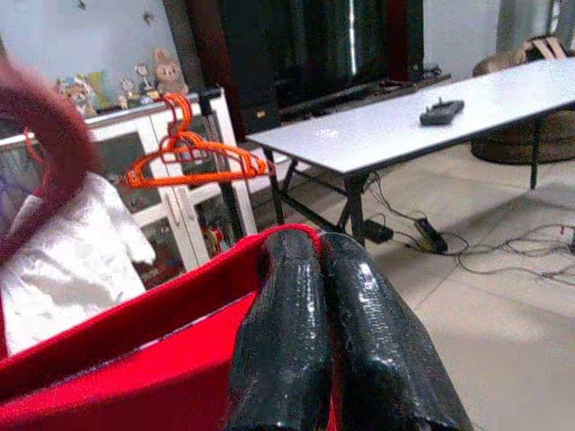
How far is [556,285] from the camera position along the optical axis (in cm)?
116.2

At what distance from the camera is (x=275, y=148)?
1021 mm

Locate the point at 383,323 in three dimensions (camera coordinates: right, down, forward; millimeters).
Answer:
(16, 19, 61)

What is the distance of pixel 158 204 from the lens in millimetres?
1344

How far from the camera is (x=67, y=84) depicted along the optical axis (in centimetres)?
138.0

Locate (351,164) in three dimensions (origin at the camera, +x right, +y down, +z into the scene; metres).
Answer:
(0.141, -0.095, 0.781)

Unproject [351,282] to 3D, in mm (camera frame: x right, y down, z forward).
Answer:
(13, 14, 70)

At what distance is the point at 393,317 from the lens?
62 millimetres

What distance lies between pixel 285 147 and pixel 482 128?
19.03 inches

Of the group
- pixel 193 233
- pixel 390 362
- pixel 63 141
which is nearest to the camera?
pixel 390 362

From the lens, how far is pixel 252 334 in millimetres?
61

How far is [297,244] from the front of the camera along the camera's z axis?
8.3 cm

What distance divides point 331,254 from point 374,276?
0.046ft

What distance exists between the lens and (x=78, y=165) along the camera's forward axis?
12.8 centimetres

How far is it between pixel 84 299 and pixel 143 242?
0.808 ft

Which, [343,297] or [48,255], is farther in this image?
[48,255]

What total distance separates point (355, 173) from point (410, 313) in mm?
714

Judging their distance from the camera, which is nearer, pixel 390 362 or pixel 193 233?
pixel 390 362

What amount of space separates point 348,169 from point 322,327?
714 millimetres

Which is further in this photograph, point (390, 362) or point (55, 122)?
point (55, 122)

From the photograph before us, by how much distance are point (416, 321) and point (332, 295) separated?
1.6 cm

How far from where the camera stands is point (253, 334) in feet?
0.20

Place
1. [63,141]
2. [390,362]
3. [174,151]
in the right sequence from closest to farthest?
[390,362]
[63,141]
[174,151]
